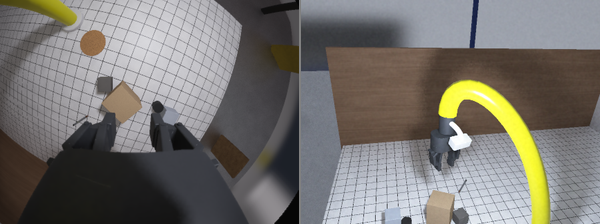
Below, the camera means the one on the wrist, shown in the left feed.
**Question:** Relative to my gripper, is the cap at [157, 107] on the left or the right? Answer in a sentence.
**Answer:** Pretty sure it's right.

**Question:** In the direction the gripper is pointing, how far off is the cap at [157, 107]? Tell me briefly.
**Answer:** Around 25.5 cm forward.

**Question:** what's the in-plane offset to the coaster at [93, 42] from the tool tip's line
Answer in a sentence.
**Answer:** You'd go 13.6 cm to the left and 13.7 cm up.

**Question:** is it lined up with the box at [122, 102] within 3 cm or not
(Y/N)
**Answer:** N

